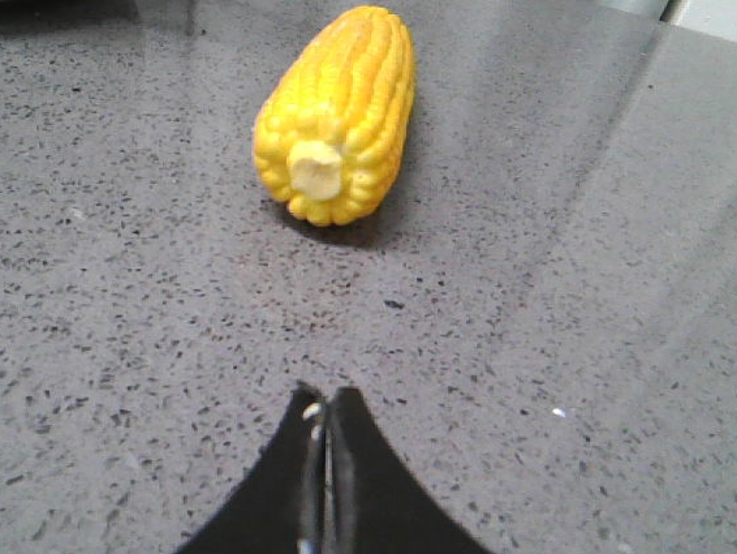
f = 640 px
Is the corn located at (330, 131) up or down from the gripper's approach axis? Up
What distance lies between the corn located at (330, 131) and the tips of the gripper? About 10.6 centimeters
